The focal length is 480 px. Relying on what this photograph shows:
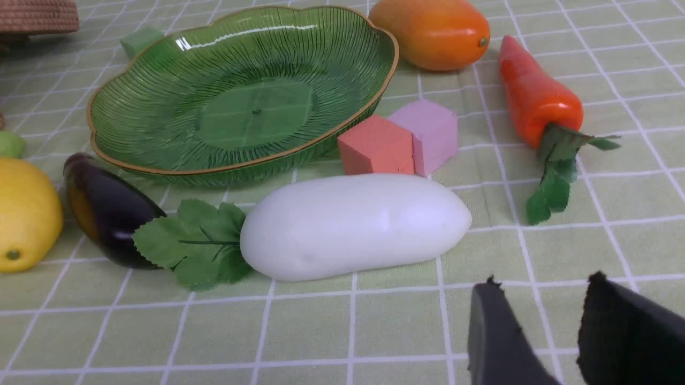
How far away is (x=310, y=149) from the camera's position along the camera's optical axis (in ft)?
1.049

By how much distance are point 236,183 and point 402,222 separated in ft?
0.506

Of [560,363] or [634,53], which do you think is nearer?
[560,363]

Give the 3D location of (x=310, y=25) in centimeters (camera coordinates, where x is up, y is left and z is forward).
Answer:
(16.5, 4.0, 45.8)

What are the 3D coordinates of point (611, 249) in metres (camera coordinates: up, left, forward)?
(-0.026, -0.139, 0.262)

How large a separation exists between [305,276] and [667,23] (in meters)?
0.390

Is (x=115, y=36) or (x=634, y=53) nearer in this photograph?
(x=634, y=53)

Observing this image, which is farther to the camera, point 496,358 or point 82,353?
point 82,353

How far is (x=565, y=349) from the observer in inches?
8.89

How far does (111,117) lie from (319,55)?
188 millimetres

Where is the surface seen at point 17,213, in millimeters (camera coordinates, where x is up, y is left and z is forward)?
(-7, 202, 294)

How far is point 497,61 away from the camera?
418 millimetres

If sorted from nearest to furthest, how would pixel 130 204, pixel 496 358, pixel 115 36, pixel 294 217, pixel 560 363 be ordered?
1. pixel 496 358
2. pixel 560 363
3. pixel 294 217
4. pixel 130 204
5. pixel 115 36

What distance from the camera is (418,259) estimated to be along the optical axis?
260mm

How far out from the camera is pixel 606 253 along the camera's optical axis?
26.0cm

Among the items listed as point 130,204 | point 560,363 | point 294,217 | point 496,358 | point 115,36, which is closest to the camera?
point 496,358

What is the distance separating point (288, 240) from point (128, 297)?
11.6cm

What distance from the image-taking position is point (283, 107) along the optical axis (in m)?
0.418

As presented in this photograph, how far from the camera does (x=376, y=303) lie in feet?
0.853

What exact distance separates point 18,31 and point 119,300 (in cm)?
36.9

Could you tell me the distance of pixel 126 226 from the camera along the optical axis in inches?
11.25

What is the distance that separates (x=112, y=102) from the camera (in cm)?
40.2

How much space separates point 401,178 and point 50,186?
0.775ft
